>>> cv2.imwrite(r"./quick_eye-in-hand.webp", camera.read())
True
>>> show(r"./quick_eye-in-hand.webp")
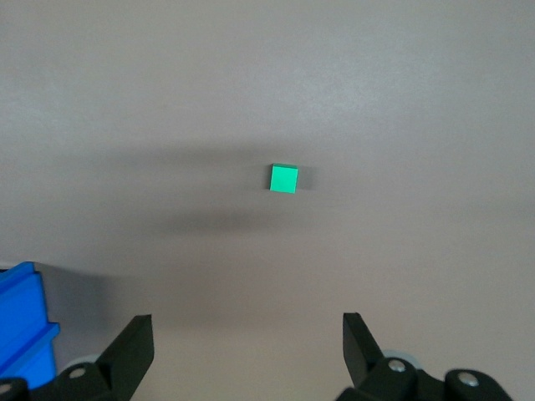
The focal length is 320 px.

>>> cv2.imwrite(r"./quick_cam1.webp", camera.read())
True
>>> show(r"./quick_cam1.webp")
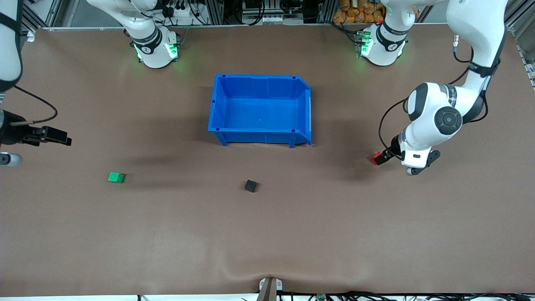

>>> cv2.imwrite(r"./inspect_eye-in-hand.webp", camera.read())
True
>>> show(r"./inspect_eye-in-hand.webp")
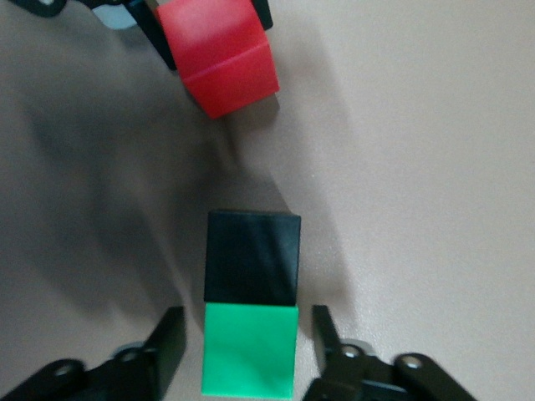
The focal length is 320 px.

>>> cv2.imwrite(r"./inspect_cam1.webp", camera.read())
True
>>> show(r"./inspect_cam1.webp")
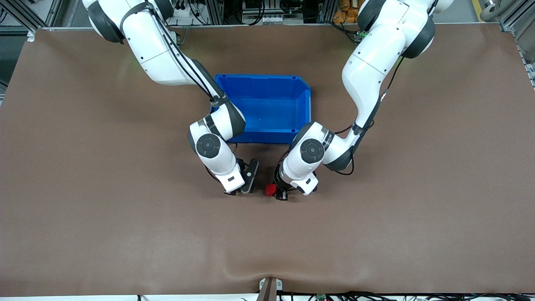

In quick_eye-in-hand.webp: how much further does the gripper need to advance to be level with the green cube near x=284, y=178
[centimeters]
30.0 cm.

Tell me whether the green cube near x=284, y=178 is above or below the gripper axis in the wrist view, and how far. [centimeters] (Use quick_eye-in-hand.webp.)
Up 5.8 cm.

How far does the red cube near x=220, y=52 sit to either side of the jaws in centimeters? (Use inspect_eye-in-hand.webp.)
Left 0.7 cm.

